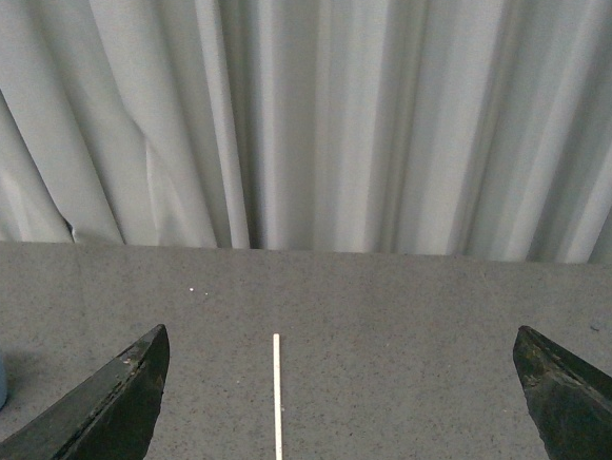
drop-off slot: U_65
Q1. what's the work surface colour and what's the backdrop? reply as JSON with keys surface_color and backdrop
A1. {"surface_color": "dark grey", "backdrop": "light grey curtain"}

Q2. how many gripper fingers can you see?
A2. Two gripper fingers are visible.

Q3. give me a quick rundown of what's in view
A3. A thin, pale stick lies on a dark grey surface, with a light grey curtain hanging behind it. Two black, mesh-textured gripper fingers come in from the lower left and right. Part of a blue object shows at the left edge.

Q4. Looking at this photo, what's the depth of the spot at column 331, row 337, in inches?
A4. approximately 20 inches

Q5. I'd like the distance from the camera to the chopstick located at column 277, row 410. (Unit: inches)
A5. approximately 16 inches

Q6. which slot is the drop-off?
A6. U_65

